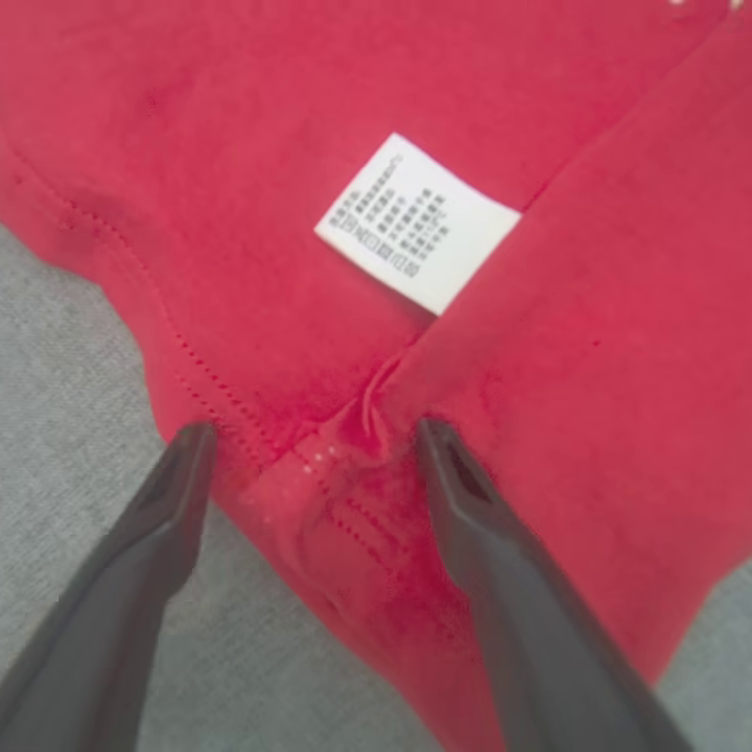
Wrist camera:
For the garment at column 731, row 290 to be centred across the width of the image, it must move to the left.
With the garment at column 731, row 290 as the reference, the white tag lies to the left in the picture.
